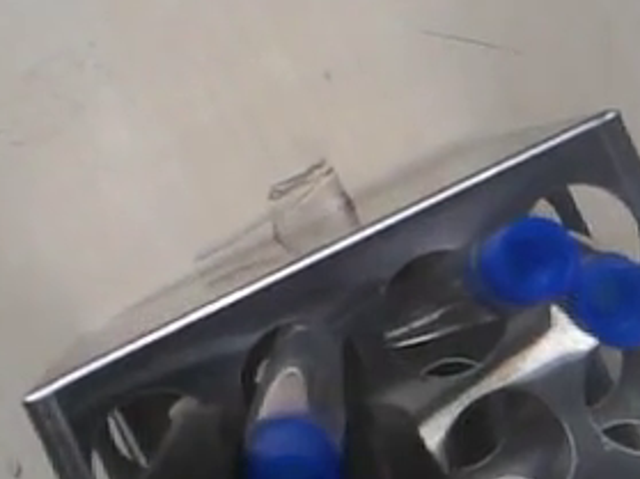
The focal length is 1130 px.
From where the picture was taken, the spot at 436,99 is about 0.263 meters away.
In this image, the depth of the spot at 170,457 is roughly 0.104 meters.
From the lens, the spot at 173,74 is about 0.256 meters away.
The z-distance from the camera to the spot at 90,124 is 0.254 meters.
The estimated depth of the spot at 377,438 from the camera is 0.109 meters.
